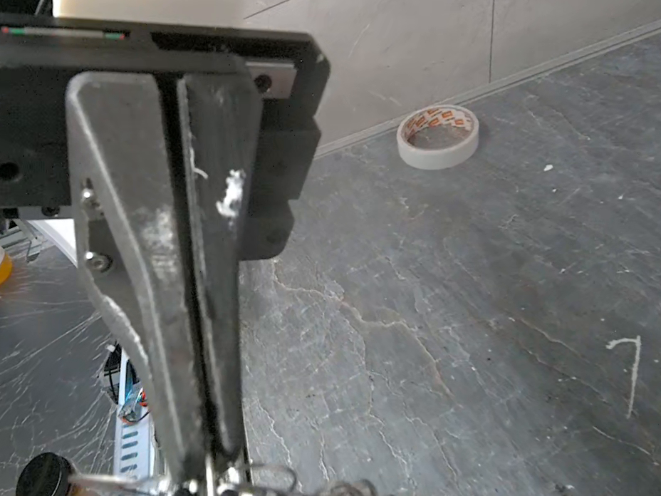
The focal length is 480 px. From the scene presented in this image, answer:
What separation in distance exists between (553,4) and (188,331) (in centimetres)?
79.2

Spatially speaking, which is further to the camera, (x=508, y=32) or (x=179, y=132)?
(x=508, y=32)

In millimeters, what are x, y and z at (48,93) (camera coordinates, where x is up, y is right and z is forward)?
(34, -65, 98)

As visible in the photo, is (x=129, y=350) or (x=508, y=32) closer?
(x=129, y=350)

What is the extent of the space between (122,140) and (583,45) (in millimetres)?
842

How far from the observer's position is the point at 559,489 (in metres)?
0.397

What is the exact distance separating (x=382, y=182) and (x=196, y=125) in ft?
1.768

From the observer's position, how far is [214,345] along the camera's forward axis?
0.090 metres

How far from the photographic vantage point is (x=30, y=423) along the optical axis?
1.570 feet

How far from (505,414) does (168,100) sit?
40.0 centimetres

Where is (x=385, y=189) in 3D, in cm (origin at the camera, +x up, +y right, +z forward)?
(6.7, 5.8, 62.0)

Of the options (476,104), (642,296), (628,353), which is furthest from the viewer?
(476,104)

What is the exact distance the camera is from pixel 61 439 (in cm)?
46.3

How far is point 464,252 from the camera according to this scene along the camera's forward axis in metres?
0.540

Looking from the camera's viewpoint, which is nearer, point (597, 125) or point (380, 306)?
point (380, 306)

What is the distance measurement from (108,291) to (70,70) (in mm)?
55

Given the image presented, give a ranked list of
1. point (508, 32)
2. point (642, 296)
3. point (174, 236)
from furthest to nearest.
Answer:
point (508, 32)
point (642, 296)
point (174, 236)

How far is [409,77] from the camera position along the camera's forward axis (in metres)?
0.746

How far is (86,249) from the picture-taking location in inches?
4.67

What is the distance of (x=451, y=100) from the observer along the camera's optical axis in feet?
2.582

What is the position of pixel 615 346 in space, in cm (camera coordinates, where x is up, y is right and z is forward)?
(-7.3, 21.7, 45.8)

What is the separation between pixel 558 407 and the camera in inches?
17.02

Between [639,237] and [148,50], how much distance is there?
1.699ft
